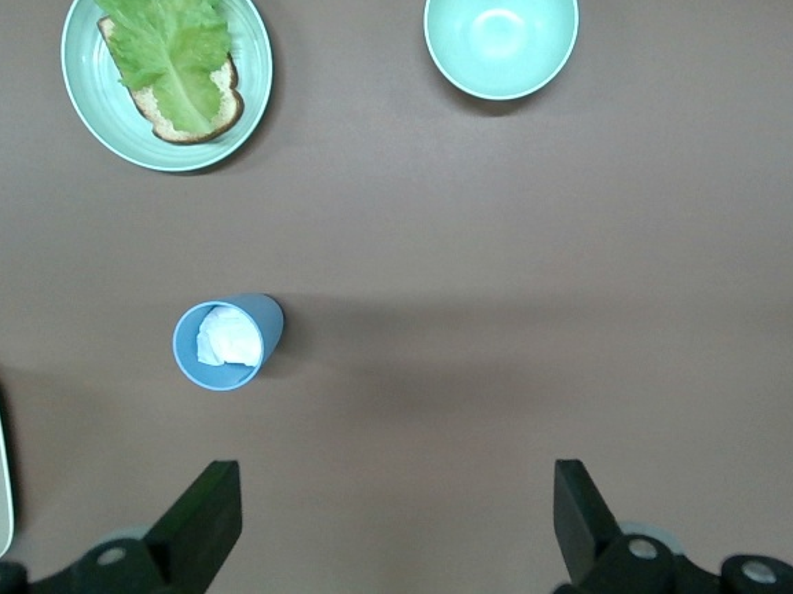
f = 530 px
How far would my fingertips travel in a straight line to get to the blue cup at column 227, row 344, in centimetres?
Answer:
38.2 cm
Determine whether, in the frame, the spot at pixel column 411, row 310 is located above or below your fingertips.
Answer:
above
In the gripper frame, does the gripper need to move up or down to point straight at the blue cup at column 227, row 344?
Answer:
down
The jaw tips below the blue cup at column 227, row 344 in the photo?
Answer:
yes
